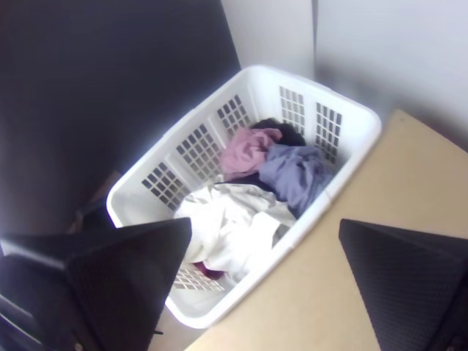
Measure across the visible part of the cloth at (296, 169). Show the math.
Real size ≈ 14.6 cm
Edges: (275, 191), (317, 148)
Size in the image = sqrt((317 - 275)^2 + (191 - 148)^2) = 60 px
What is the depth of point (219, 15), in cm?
110.4
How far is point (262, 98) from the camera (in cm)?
72.3
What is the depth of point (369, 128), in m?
0.50
